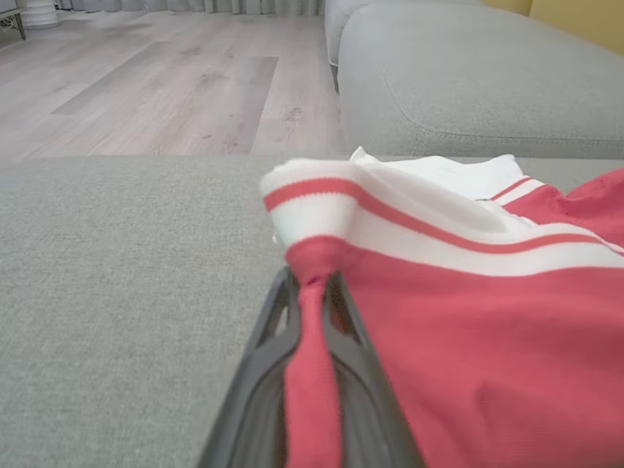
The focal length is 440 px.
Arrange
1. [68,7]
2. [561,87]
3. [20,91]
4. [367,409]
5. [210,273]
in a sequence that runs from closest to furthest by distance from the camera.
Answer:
1. [367,409]
2. [210,273]
3. [561,87]
4. [20,91]
5. [68,7]

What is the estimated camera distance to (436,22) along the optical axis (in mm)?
1008

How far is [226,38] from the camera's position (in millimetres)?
2576

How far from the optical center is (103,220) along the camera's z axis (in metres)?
0.28

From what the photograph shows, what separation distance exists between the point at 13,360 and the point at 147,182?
0.18 m

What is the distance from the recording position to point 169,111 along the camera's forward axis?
1528 millimetres

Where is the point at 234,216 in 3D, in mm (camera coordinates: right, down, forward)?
(-51, -12, 287)

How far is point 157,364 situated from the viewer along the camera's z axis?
0.18 metres

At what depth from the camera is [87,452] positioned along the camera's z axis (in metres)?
0.15

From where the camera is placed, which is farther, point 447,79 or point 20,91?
point 20,91

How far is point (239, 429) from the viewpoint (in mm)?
64

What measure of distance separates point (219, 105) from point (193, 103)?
0.10m

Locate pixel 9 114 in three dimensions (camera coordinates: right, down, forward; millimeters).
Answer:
(-1030, -406, 1458)

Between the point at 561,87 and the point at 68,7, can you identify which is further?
the point at 68,7

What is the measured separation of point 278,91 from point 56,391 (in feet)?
5.53

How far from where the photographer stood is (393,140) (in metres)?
0.61

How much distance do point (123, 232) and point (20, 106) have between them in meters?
1.63

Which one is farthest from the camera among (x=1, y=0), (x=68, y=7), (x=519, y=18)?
(x=68, y=7)

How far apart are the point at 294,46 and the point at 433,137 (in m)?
2.09

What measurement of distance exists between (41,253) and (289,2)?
138.56 inches

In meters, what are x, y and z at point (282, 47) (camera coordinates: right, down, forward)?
(-0.162, -1.009, 2.380)

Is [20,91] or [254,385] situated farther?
[20,91]

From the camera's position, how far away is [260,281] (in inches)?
9.04
